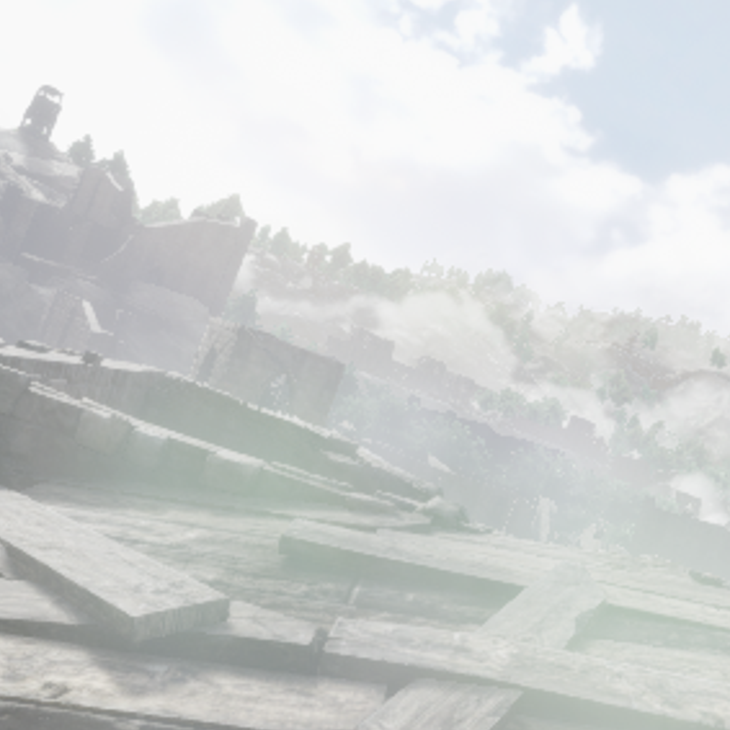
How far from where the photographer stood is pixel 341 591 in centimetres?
701

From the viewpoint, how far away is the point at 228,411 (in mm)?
19186

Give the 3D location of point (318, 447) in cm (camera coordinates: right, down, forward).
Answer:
(-88, 192, 1903)

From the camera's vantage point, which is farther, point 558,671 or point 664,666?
point 664,666

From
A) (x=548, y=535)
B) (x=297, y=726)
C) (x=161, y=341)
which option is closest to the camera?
(x=297, y=726)

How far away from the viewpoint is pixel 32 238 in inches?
3217

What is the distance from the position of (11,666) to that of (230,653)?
3.99 feet

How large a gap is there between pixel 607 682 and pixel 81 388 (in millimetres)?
11956

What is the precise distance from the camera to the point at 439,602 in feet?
23.0

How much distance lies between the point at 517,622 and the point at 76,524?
3749 millimetres

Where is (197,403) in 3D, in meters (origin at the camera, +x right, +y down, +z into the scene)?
(-3.50, 0.92, 19.15)

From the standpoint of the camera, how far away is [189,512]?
28.9 ft

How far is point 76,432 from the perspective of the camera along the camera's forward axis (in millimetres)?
9522

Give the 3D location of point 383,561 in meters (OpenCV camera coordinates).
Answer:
(0.22, 1.78, 7.44)

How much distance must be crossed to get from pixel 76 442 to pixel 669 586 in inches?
255

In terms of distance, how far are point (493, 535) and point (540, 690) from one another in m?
4.10

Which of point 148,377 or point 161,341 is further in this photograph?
point 161,341

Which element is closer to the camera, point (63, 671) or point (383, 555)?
point (63, 671)

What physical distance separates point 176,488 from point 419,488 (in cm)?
1022

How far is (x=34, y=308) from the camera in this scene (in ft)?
226

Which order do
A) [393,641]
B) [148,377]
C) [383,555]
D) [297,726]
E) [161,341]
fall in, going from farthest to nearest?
1. [161,341]
2. [148,377]
3. [383,555]
4. [393,641]
5. [297,726]

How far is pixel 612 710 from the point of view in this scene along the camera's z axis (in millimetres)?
5167

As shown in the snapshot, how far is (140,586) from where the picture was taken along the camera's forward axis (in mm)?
5859
